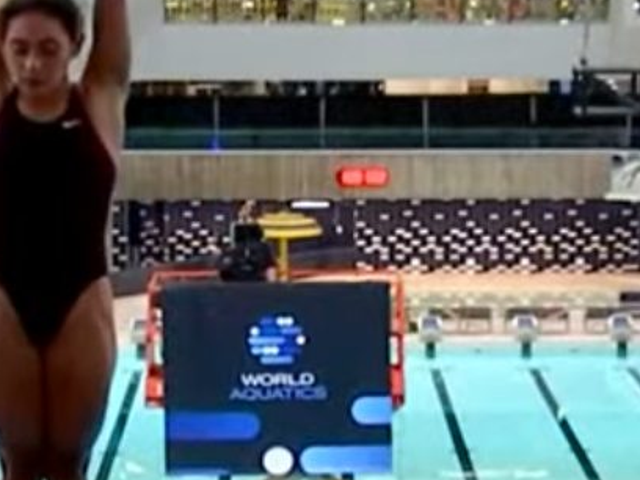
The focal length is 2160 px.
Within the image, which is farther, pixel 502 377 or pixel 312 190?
pixel 312 190

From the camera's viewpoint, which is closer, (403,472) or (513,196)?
(403,472)

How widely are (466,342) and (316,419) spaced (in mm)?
12536

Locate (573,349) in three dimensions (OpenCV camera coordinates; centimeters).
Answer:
(270, 116, 2290)

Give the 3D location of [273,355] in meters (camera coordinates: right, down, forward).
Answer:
(-0.23, 0.57, 10.72)

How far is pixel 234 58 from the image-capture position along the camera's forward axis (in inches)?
1140

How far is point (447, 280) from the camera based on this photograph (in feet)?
92.0

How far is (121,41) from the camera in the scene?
15.3 feet

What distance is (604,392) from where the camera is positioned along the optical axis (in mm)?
20567

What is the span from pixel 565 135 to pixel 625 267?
3.16 m

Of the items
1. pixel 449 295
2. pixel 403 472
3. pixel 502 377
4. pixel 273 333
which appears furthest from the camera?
pixel 449 295

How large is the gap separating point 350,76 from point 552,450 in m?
11.5

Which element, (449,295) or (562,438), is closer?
(562,438)

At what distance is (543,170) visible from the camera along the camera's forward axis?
26.4 m

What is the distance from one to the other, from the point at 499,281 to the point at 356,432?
17.4m

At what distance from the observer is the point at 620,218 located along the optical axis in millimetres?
29054

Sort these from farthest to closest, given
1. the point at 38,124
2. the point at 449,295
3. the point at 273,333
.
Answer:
the point at 449,295
the point at 273,333
the point at 38,124

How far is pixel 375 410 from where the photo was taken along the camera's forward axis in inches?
430

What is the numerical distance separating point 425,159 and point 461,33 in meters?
2.70

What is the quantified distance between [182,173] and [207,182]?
339 mm

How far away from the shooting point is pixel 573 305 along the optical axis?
25002 mm

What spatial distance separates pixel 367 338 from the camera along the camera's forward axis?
10981 millimetres

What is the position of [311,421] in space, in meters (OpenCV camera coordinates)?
(-0.04, 0.91, 10.80)
